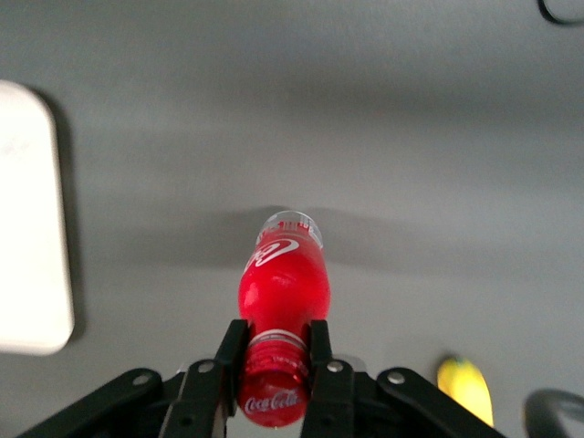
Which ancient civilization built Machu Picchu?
The Inca
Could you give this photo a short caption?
Robot gripper holding a small bottle
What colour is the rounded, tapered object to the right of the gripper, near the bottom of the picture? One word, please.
Yellow
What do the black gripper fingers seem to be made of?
They look like black plastic or coated metal, fastened with metal screws.
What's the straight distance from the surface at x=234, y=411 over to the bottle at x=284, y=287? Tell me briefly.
4.9 centimetres or so.
